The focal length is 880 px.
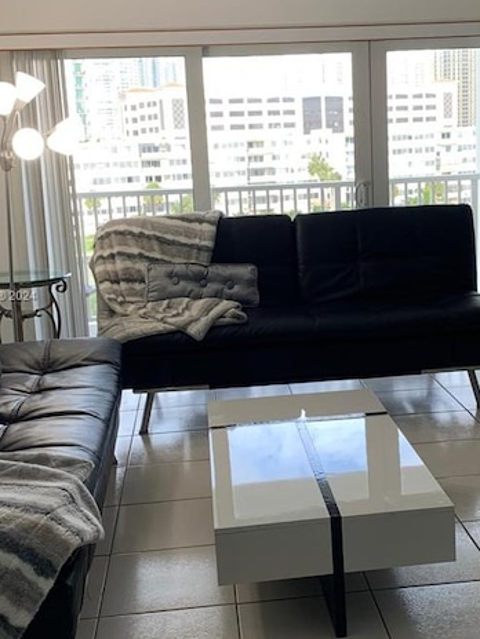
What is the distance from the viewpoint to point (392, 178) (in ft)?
17.1

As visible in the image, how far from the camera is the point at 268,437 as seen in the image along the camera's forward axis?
2.87 m

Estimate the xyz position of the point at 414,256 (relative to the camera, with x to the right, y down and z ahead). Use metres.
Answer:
(0.89, -0.32, 4.44)

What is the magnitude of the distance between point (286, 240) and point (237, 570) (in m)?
2.50

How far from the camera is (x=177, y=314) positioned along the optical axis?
158 inches

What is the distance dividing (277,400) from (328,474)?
814mm

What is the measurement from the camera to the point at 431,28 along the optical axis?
16.1ft

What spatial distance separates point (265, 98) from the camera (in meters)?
5.06

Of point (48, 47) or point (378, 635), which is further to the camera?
point (48, 47)

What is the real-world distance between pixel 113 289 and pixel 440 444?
1.69 m

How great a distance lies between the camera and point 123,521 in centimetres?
306

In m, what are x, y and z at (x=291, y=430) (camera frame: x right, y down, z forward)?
(0.17, 0.37, 2.92)

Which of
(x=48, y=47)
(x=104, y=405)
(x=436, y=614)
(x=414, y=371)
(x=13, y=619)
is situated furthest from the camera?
(x=48, y=47)

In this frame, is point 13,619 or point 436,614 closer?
point 13,619

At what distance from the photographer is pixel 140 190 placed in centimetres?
513

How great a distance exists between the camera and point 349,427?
291 centimetres

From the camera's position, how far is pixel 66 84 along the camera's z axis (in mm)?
4976

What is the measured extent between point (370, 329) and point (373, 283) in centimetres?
59

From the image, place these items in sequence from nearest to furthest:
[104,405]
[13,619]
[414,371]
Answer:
[13,619], [104,405], [414,371]

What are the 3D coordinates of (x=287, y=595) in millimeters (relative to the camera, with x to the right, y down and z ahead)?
(135, 770, 2484)

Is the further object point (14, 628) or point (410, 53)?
point (410, 53)

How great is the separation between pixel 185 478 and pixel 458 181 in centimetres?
294

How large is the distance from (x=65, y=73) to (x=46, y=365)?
2.10 m
